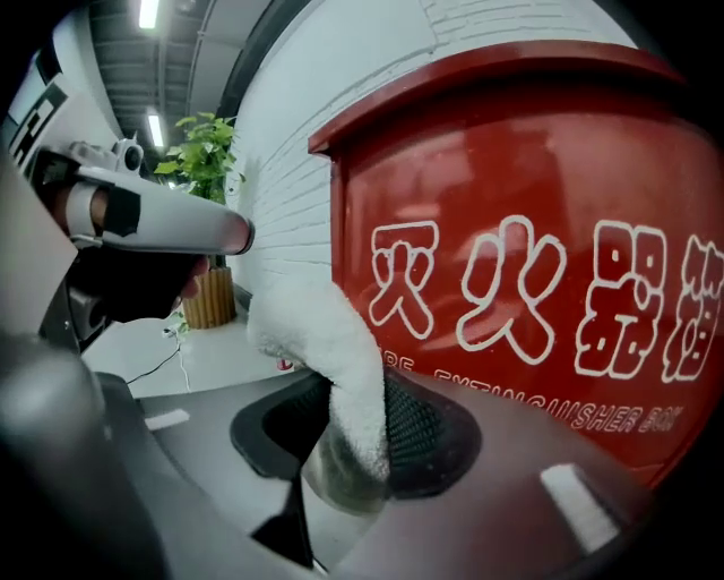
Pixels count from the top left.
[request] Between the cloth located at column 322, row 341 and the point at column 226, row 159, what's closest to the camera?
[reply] The cloth located at column 322, row 341
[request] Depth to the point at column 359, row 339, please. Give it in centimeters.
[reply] 9.2cm
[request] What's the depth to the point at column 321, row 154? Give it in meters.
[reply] 0.136m
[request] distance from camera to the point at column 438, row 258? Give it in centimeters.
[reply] 8.6cm
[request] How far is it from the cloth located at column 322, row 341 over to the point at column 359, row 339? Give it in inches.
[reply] 0.8in
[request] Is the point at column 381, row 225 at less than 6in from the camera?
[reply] Yes
